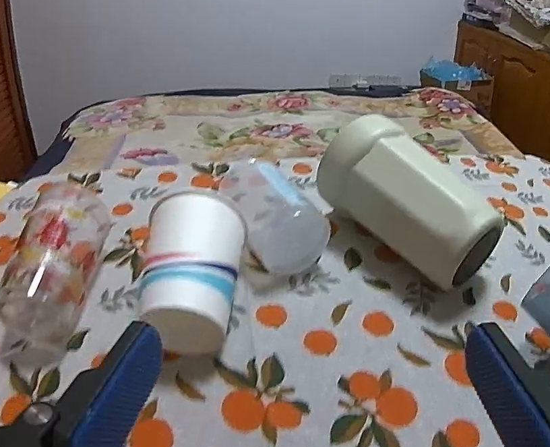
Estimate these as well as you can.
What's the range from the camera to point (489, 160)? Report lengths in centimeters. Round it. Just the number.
46

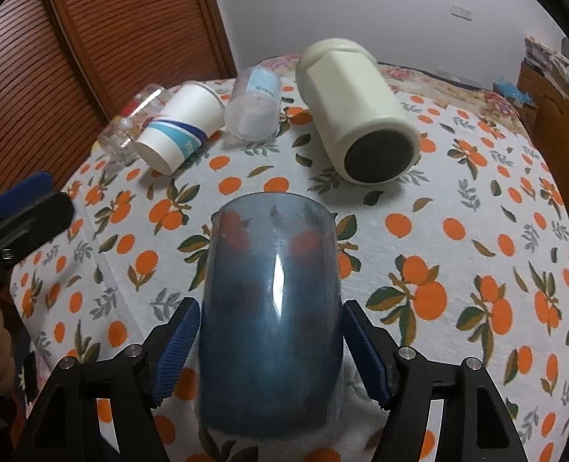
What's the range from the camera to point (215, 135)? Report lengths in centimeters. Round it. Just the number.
26

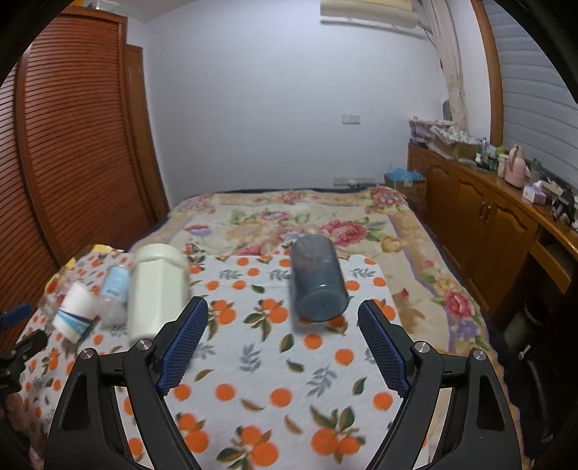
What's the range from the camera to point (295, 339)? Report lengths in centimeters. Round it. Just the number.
23

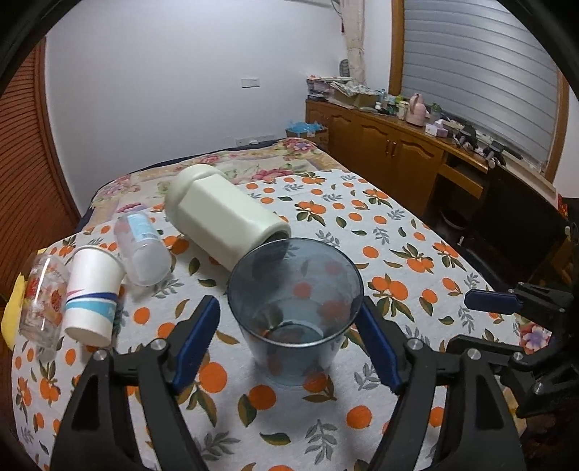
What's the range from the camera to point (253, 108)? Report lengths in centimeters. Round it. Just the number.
184

